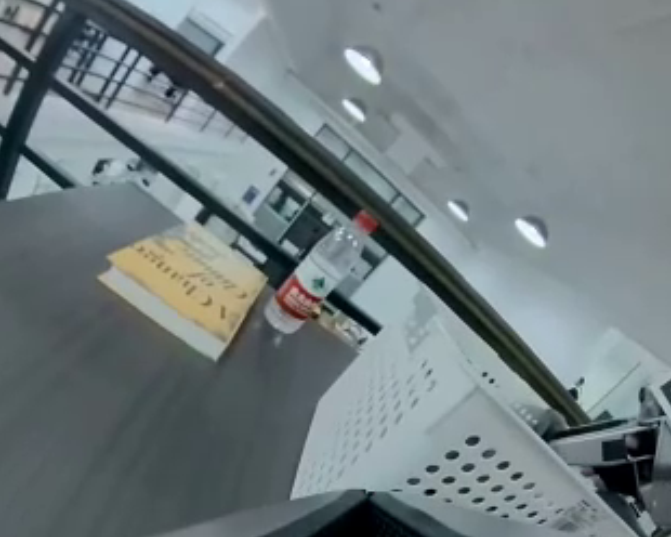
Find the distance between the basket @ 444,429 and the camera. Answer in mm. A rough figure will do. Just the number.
161
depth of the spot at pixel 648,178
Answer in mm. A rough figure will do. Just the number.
2639
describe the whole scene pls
The camera is tilted, looking across a dark grey table beside a dark railing in a bright indoor space with a white ceiling and hanging round lights. A yellow book and a red-capped plastic bottle sit on the table, with a white basket full of holes to the right. Part of the gripper shows at the bottom edge, and there's some dark equipment at the far right.
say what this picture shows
A tilted view of a dark grey tabletop with a yellow book, a clear plastic bottle with a red cap and a white perforated basket, with a railing behind.
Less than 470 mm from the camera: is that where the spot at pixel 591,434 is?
Yes
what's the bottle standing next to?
The bottle is next to a yellow book on the table.
